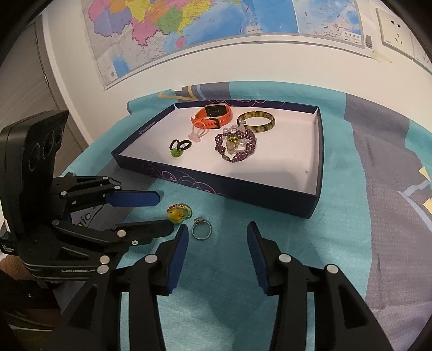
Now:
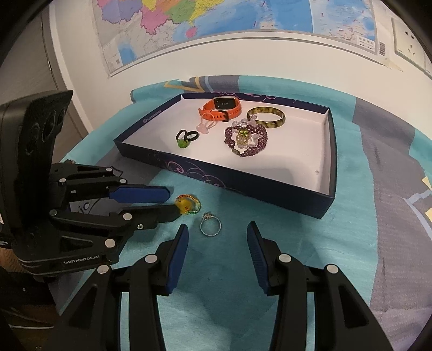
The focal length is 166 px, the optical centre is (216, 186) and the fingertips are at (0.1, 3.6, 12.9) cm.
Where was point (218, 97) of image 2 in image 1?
[209, 105]
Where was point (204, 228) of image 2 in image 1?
[195, 232]
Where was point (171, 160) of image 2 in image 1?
[164, 170]
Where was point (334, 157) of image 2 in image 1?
[321, 155]
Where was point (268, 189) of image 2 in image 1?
[256, 193]
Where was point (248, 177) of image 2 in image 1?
[236, 182]
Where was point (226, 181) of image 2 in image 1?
[216, 187]
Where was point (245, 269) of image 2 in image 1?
[235, 269]
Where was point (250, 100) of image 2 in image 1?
[240, 105]
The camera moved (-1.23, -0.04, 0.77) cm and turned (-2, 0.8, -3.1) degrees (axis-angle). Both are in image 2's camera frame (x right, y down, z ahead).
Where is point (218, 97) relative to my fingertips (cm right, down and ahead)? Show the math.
Match in image 1: (209, 105)
Lens distortion: too large to triangulate
Estimated depth ≈ 27.1 cm
Right of the camera ≈ 0.3 cm
Down from the camera ≈ -16.3 cm
From the fingertips = (right, down, depth) - fingertips = (0.3, -16.3, 27.1) - (0.1, 3.6, 12.9) = (0.2, -19.9, 14.2) cm
Between the fingers? no
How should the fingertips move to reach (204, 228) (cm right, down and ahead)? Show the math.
Match in image 1: (195, 232)
Lens distortion: too large to triangulate
Estimated depth ≈ 13.9 cm
Right of the camera = (x - centre x) · depth / focal length = (204 - 216) · 13.9 / 166 = -1.0 cm
Down from the camera = (y - centre y) · depth / focal length = (228 - 186) · 13.9 / 166 = 3.5 cm
From the fingertips = (right, down, depth) - fingertips = (-1.0, 3.5, 13.9) - (0.1, 3.6, 12.9) = (-1.1, -0.1, 1.0) cm
Between the fingers? maybe
